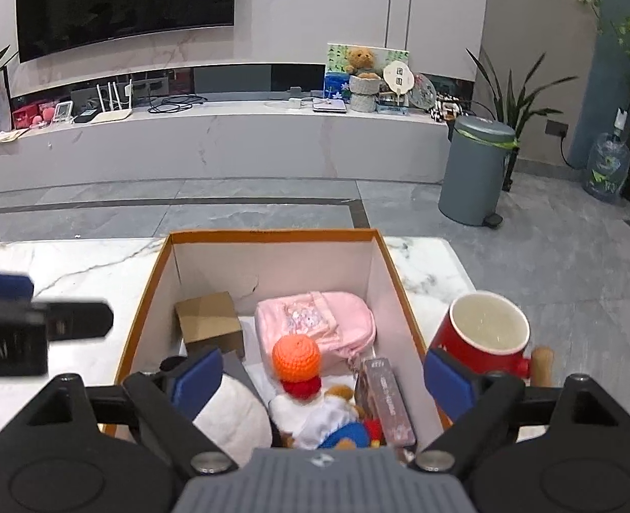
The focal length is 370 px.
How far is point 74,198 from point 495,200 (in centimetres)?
188.3

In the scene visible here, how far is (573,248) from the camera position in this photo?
1374 mm

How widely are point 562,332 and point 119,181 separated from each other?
6.392 feet

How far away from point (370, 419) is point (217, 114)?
1526 millimetres

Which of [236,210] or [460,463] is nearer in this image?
[460,463]

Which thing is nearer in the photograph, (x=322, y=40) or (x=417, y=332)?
(x=417, y=332)

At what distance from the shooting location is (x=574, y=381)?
74 millimetres

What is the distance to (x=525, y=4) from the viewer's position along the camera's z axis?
1367 millimetres

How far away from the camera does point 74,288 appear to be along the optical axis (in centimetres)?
47.7

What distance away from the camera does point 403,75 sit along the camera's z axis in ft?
5.245

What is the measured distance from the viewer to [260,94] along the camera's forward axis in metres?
1.746

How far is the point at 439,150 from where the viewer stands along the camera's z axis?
64.70 inches

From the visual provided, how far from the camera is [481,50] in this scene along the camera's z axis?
5.099 feet

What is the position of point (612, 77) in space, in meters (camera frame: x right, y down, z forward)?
(1.738, -1.059, 1.509)

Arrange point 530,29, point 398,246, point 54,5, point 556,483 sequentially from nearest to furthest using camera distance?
point 556,483, point 398,246, point 54,5, point 530,29

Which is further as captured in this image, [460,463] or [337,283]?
[337,283]

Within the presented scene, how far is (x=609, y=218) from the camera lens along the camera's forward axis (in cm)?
162.8

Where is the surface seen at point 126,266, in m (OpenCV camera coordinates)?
(-0.286, 0.014, 0.526)

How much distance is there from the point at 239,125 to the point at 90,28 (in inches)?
36.87

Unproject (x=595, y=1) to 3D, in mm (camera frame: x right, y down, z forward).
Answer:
(1508, -1391, 1254)

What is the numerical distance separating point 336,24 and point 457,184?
0.921 metres

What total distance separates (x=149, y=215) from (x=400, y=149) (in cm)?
112.1

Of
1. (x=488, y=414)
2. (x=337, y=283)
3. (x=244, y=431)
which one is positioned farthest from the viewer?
(x=337, y=283)
